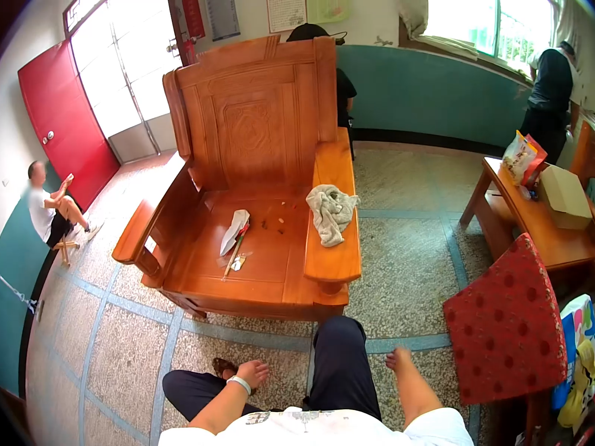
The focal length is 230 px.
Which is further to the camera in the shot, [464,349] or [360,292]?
[360,292]

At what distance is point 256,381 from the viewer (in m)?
0.524

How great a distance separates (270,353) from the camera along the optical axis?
91.2cm

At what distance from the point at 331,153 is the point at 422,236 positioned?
81.9 cm

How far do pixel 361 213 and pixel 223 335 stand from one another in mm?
1053

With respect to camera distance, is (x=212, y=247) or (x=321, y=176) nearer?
(x=321, y=176)

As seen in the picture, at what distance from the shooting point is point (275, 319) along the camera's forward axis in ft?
3.348

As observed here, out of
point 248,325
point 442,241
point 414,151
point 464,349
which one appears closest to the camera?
point 464,349

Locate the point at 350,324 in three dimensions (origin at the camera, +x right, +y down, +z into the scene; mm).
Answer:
(140, 272, 563)

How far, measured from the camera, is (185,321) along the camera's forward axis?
1051 millimetres

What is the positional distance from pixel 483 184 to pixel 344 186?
0.932m

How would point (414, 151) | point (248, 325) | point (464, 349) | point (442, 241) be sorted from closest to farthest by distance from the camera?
point (464, 349)
point (248, 325)
point (442, 241)
point (414, 151)

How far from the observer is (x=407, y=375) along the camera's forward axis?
41.2cm

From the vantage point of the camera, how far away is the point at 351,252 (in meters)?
0.512

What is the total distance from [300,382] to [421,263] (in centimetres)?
86.1

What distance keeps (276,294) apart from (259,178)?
53.0cm

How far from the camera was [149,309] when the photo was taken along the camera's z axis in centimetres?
111.5

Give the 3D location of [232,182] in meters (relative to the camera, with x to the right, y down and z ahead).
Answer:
(-0.302, -0.187, 1.025)

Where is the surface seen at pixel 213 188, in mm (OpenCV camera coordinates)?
(-407, -168, 1046)

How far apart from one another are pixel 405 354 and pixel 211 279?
671 millimetres

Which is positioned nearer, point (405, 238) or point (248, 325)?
point (248, 325)

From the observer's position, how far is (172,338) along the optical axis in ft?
3.243

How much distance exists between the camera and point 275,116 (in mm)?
865
